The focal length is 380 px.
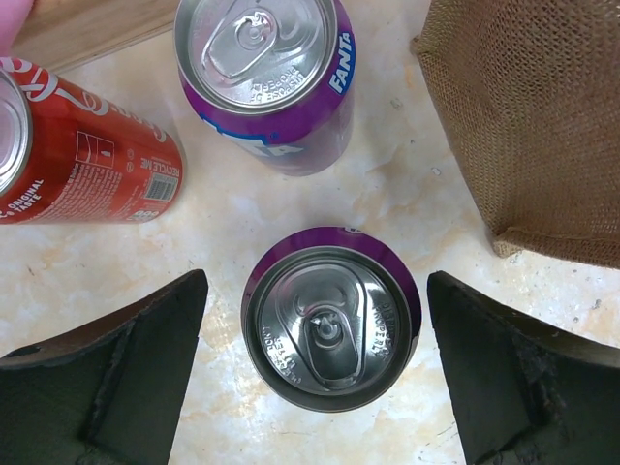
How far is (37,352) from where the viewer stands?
74mm

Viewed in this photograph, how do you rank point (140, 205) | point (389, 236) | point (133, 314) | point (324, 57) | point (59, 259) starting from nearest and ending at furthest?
1. point (133, 314)
2. point (324, 57)
3. point (140, 205)
4. point (389, 236)
5. point (59, 259)

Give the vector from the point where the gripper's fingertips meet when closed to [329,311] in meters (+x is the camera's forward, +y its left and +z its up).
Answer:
(-0.030, -0.004, -0.006)

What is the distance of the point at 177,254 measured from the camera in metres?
0.244

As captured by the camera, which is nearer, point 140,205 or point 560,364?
point 560,364

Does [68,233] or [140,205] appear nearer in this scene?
[140,205]

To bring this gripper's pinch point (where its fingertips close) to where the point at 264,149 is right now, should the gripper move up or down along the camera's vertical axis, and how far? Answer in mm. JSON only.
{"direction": "up", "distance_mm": 51}

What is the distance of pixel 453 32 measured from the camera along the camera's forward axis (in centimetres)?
17.0

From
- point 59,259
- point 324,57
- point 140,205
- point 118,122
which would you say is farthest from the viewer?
point 59,259

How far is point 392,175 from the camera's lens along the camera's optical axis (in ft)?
0.755

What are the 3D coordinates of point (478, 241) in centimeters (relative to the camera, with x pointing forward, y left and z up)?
(22.6, -9.8, -0.5)

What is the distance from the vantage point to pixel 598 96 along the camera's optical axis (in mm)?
112

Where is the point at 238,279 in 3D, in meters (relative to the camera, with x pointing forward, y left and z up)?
(0.240, 0.048, -0.029)

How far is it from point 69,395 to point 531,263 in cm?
23.3

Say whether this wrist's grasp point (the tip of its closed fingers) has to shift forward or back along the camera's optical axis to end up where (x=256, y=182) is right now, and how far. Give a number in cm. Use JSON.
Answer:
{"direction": "forward", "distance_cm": 8.9}

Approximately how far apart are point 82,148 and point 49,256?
14.6cm

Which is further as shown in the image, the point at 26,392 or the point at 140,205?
the point at 140,205

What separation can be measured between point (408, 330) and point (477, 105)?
12.1 cm

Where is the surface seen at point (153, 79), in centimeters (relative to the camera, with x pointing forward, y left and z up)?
(24.3, 10.4, 9.9)

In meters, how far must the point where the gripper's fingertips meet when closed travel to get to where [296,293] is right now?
0.029

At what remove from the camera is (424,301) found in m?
0.230

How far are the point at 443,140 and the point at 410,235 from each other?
0.199 feet

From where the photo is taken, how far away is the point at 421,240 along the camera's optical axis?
22.9 centimetres

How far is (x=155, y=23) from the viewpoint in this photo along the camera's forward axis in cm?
23.2

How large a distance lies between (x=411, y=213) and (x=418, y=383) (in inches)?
4.08

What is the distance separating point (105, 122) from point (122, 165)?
0.065 feet

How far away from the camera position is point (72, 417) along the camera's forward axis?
0.225 ft
